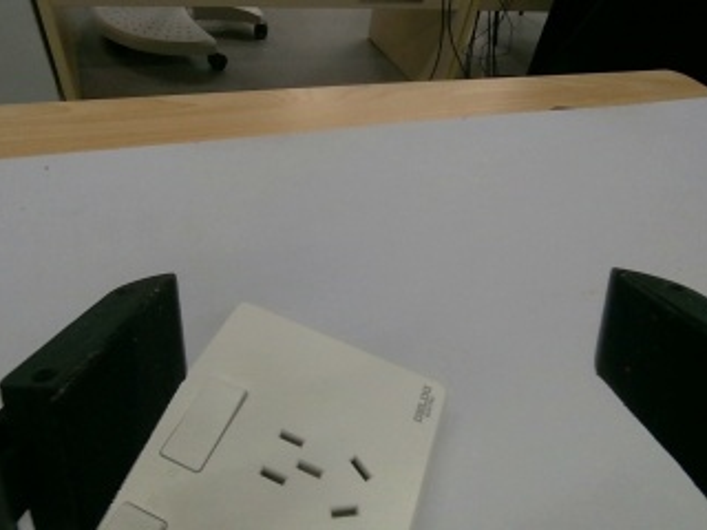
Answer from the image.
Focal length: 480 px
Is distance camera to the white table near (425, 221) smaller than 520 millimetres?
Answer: yes
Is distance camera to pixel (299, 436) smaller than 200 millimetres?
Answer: yes
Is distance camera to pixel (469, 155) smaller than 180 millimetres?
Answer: no
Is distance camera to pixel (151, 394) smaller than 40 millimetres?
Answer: no
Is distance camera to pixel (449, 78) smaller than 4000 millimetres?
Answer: yes
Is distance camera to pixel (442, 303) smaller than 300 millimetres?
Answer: yes
